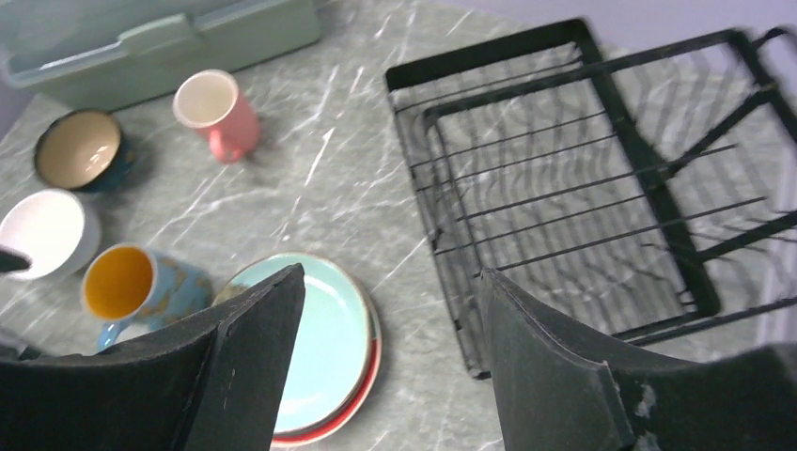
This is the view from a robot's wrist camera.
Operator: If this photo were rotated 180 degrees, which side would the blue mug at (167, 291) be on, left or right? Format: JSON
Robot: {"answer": "right"}
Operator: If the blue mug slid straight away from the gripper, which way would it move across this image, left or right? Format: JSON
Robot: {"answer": "left"}
